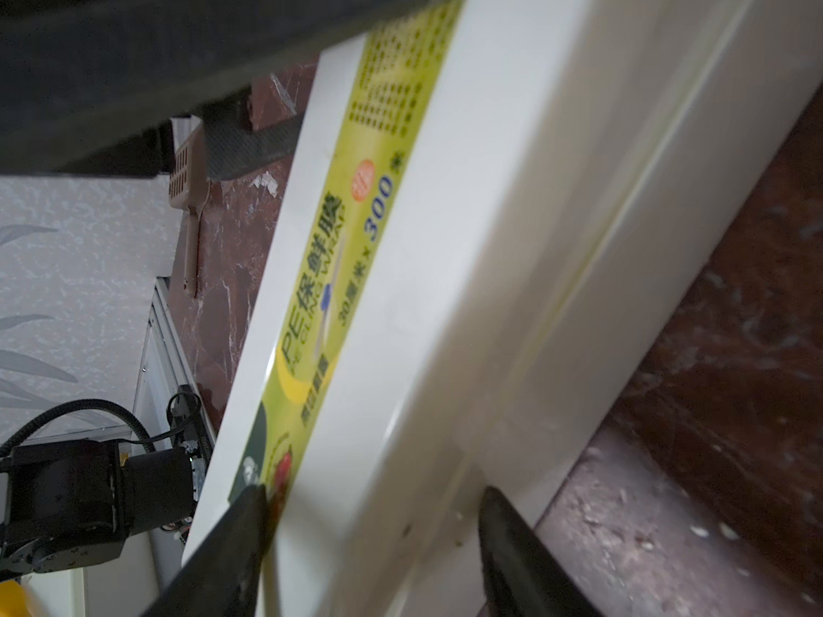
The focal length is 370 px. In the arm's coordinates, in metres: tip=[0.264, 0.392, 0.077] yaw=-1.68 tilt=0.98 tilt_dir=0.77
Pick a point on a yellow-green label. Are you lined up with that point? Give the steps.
Yellow-green label: pixel (404, 52)
Where the gripper would land, going straight down: (370, 501)
Gap right in the image: about 0.033 m
Gap up in the image: about 0.087 m
Image right, in the arm's axes = (cos(yaw), sin(yaw)) = (cos(-1.68), sin(-1.68)) = (-0.109, -0.994)
Image up, in the arm's axes = (-sin(yaw), cos(yaw)) = (0.994, -0.109)
Move = gap right * image right + gap up * image up = 0.033 * (-0.109, -0.994) + 0.087 * (0.994, -0.109) = (0.083, -0.042) m
Target = tip + move = (0.264, 0.392) + (0.083, -0.042) = (0.347, 0.350) m
Length of the move = sqrt(0.083^2 + (-0.042)^2) = 0.093 m
Lined up (within 0.02 m)? 0.093 >= 0.02, so no
